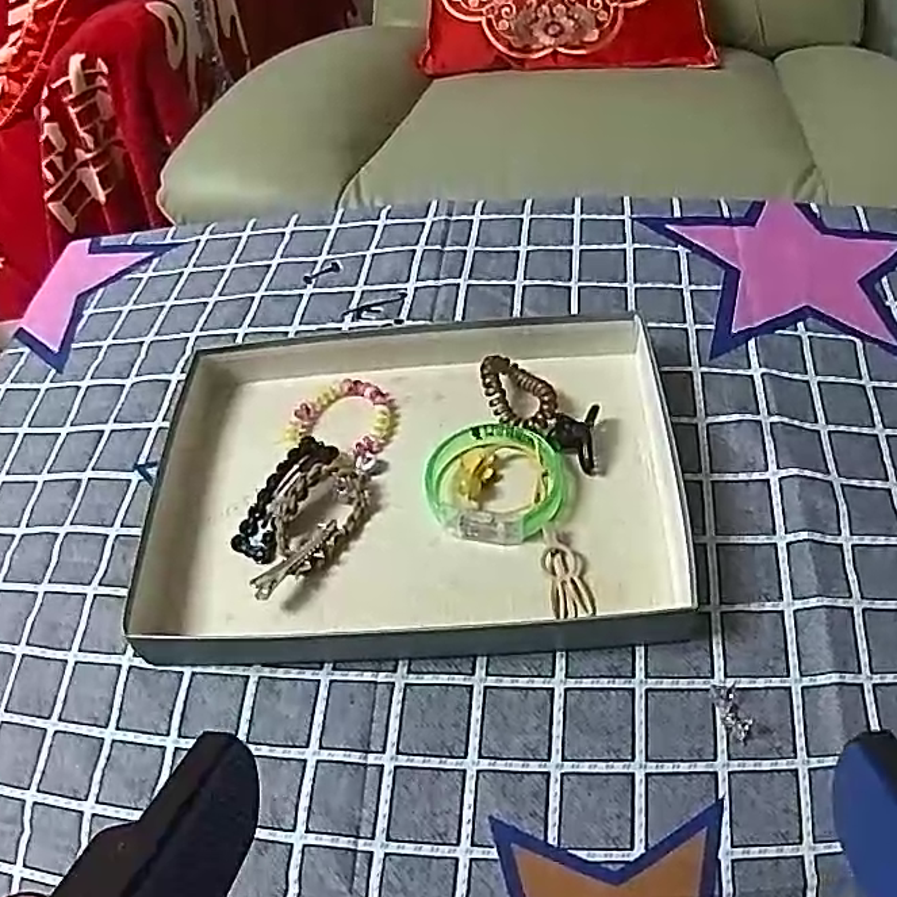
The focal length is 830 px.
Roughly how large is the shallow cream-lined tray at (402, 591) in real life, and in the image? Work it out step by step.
Physical size ~ 30.4 cm
Opposite edges: (148, 509), (678, 476)
Apparent size = sqrt((678 - 148)**2 + (509 - 476)**2) = 531 px
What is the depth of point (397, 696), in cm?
40.1
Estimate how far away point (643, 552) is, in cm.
44.2
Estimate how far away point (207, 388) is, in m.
0.509
